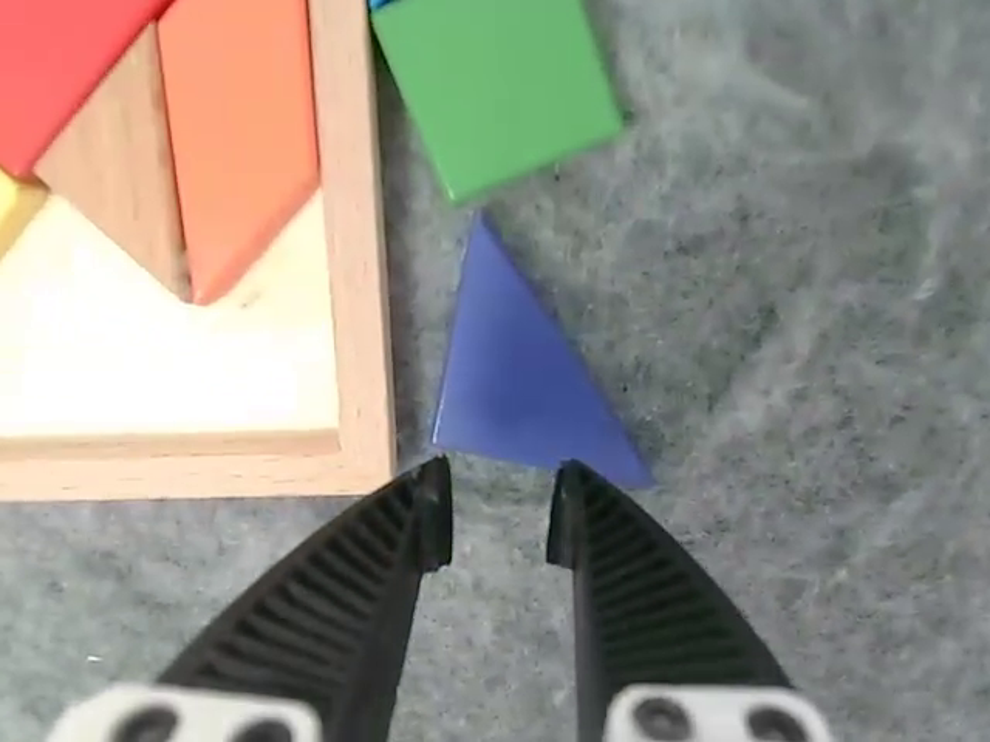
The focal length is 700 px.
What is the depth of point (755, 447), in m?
0.15
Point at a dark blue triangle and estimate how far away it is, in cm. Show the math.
Location: (520, 398)
Edges: (433, 439), (570, 346)
Size in pixels = √((570 − 433)² + (439 − 346)²) = 166 px
Physical size ≈ 3.4 cm
Depth = focal length × physical size ÷ size in pixels = 700 × 3.4 ÷ 166 = 14.3 cm
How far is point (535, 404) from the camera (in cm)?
14.5
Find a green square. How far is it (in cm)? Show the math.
Location: (500, 78)
Edges: (409, 109), (591, 31)
Size in pixels = √((591 − 409)² + (109 − 31)²) = 198 px
Physical size ≈ 3.5 cm
Depth = focal length × physical size ÷ size in pixels = 700 × 3.5 ÷ 198 = 12.4 cm
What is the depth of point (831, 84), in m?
0.13
